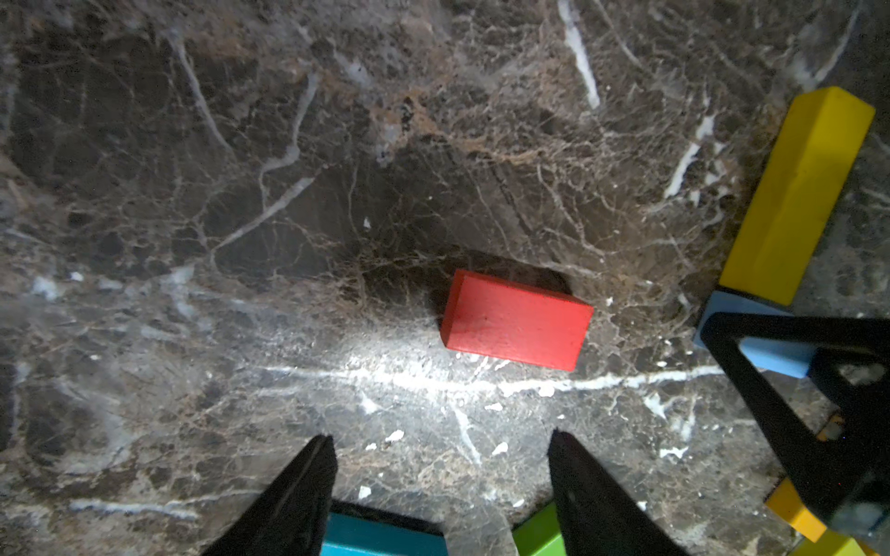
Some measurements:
- what correction lines the end effector up with the yellow block near (798, 151)? horizontal and vertical
I need it in cm.
= right by 16.2, then up by 6.9
- Tell me whether the red block near (511, 321) sits left of the fingers. Yes or no?
= No.
- In this wrist-cam shot, is the light blue block near (786, 357) on the left or the right side of the fingers?
= right
- How far must I push the gripper forward so the fingertips line up with the red block near (511, 321)? I need it in cm. Number only.
= 4.2
- The light blue block near (786, 357) is how far from the camera? I need it in cm. Number only.
= 15.2
- Would a 4.6 cm advance of the TCP along its approach vector fall short of the yellow block near (798, 151)? Yes or no?
= Yes.
